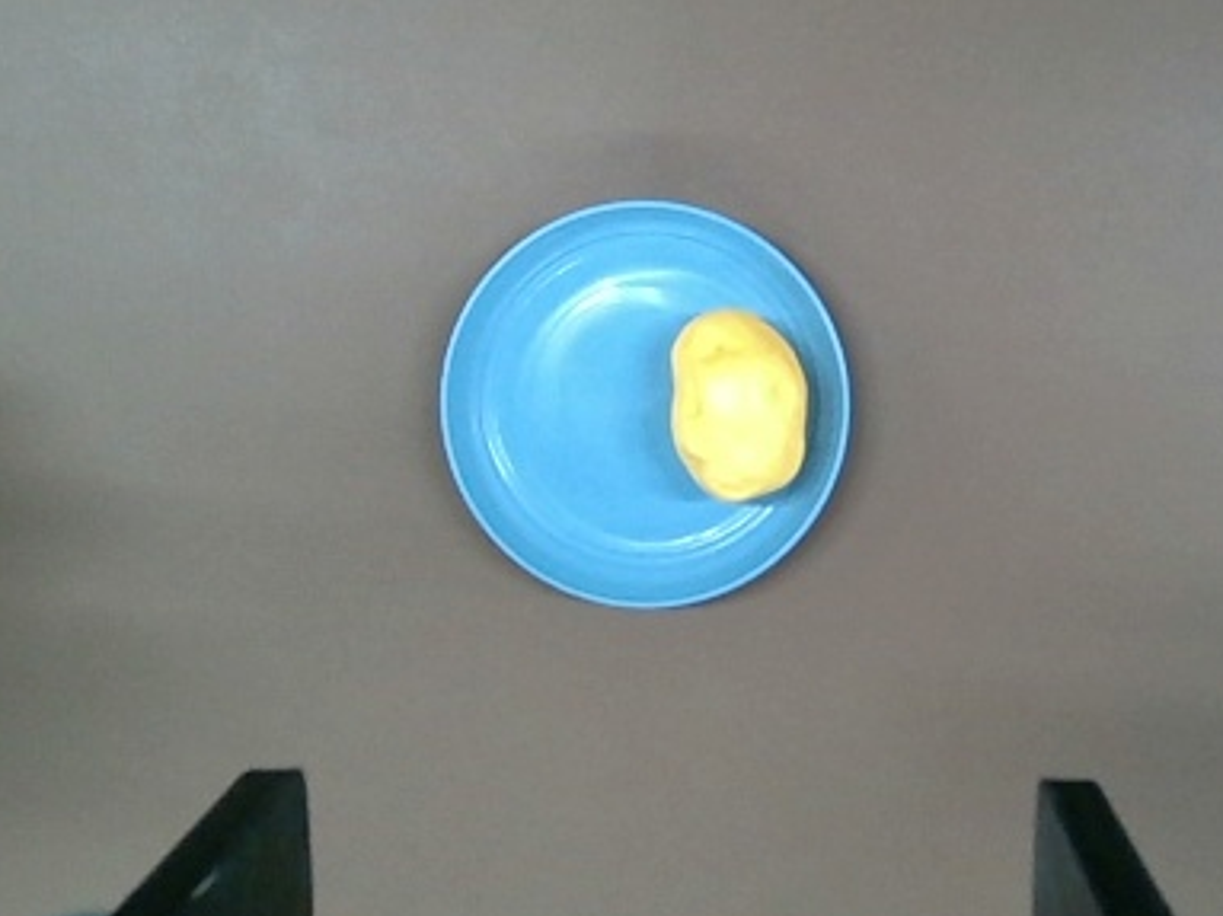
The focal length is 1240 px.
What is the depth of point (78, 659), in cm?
63.1
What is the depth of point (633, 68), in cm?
61.2
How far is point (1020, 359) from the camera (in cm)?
61.7
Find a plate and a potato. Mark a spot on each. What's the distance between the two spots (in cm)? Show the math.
Plate: at (560, 422), depth ≈ 61.6 cm
Potato: at (736, 403), depth ≈ 52.7 cm
Offset in the image plane ≈ 9.0 cm
Depth offset = 61.6 − 52.7 = 8.9 cm
Distance = √(offset in the image plane² + depth offset²) = √(9.0² + 8.9²) = 12.7 cm
